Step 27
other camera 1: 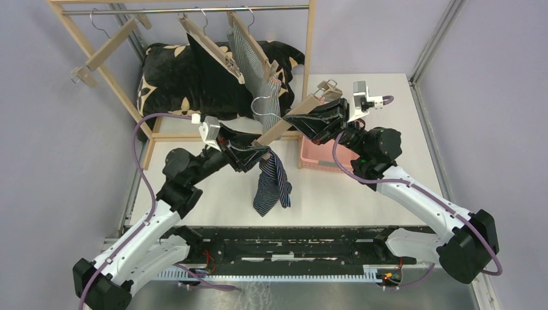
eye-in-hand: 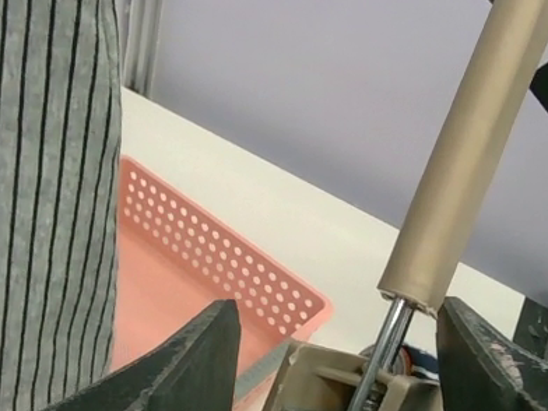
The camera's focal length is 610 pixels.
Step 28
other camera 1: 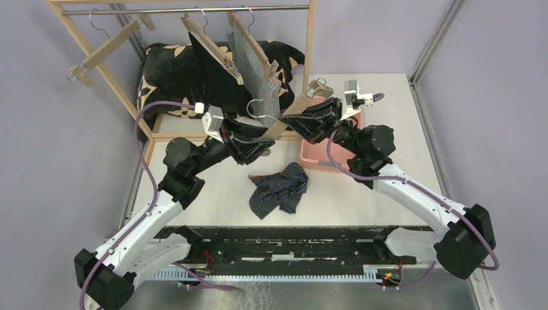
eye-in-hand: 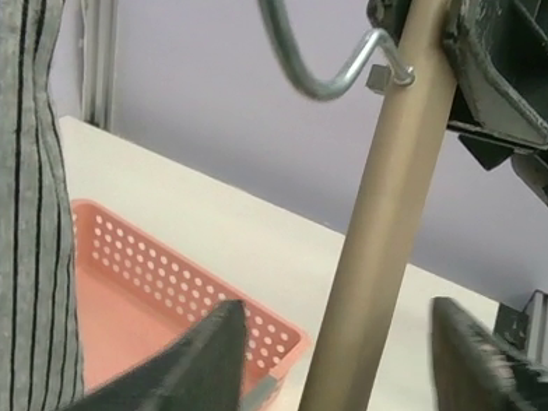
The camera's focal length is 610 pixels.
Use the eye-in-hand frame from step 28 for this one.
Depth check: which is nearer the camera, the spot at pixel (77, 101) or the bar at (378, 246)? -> Going with the bar at (378, 246).
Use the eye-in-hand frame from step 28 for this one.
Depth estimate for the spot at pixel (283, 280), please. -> That's 73.7 cm.
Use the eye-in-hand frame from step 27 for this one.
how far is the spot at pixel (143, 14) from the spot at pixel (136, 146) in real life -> Roughly 23.7 cm.
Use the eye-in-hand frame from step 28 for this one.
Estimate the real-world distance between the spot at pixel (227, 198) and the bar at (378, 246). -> Roughly 72.2 cm in a straight line.
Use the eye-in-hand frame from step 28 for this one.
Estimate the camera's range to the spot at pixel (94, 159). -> Roughly 88.4 cm.
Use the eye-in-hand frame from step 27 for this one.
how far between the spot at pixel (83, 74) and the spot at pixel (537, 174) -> That's roughly 70.5 cm.
